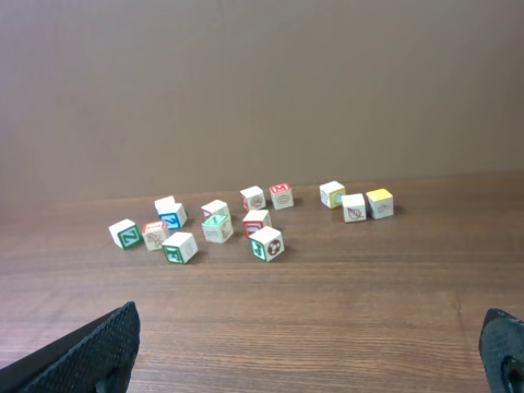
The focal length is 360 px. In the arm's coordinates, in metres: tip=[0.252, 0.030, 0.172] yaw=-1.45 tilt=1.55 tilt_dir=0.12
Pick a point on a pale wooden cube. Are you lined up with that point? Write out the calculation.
Pale wooden cube: pixel (265, 239)
Spot straight below the gripper: below the picture
Gap right in the picture ≈ -0.078 m
Gap up in the picture ≈ 0.305 m
Picture right, in the arm's axes = (cos(yaw), sin(yaw)) = (cos(-1.45), sin(-1.45)) = (0.121, -0.993)
Picture up, in the arm's axes = (-sin(yaw), cos(yaw)) = (0.993, 0.121)
Move = gap right × picture right + gap up × picture up = -0.078 × (0.121, -0.993) + 0.305 × (0.993, 0.121) = (0.293, 0.114) m
Goal = tip + move = (0.252, 0.030) + (0.293, 0.114) = (0.545, 0.144) m
Length of the move = √(0.293² + 0.114²) = 0.314 m
Lined up (within 0.02 m)? 0.314 ≥ 0.02, so no
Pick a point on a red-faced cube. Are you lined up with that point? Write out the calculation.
Red-faced cube: pixel (255, 219)
Spot straight below the gripper: below the picture
Gap right in the picture ≈ -0.097 m
Gap up in the picture ≈ 0.356 m
Picture right, in the arm's axes = (cos(yaw), sin(yaw)) = (cos(-1.45), sin(-1.45)) = (0.121, -0.993)
Picture up, in the arm's axes = (-sin(yaw), cos(yaw)) = (0.993, 0.121)
Move = gap right × picture right + gap up × picture up = -0.097 × (0.121, -0.993) + 0.356 × (0.993, 0.121) = (0.342, 0.139) m
Goal = tip + move = (0.252, 0.030) + (0.342, 0.139) = (0.594, 0.169) m
Length of the move = √(0.342² + 0.139²) = 0.369 m
Lined up (within 0.02 m)? 0.369 ≥ 0.02, so no
